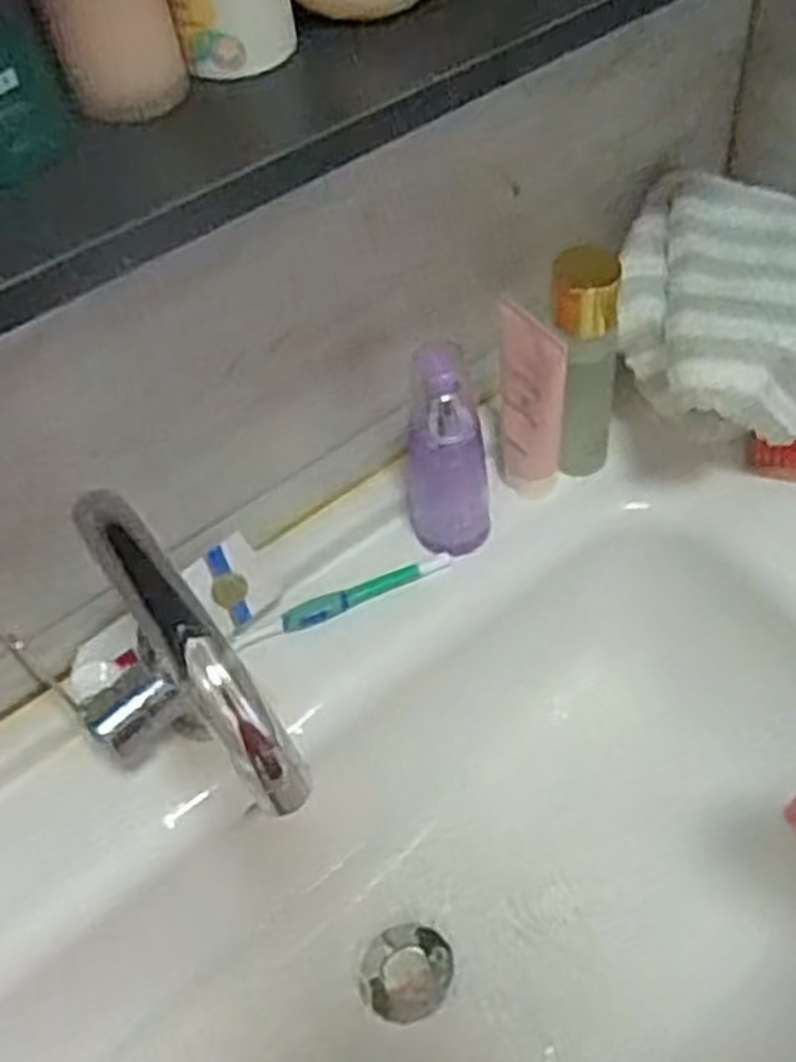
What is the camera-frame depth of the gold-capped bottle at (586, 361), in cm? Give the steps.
Opposite edges: (585, 245), (585, 476)
Physical size parallel to the image plane ≈ 14.9 cm
Apparent size = 476 - 245 = 231 px
Focal length ≈ 960 px
Depth = focal length × physical size / apparent size = 960 × 14.9 / 231 = 61.9 cm
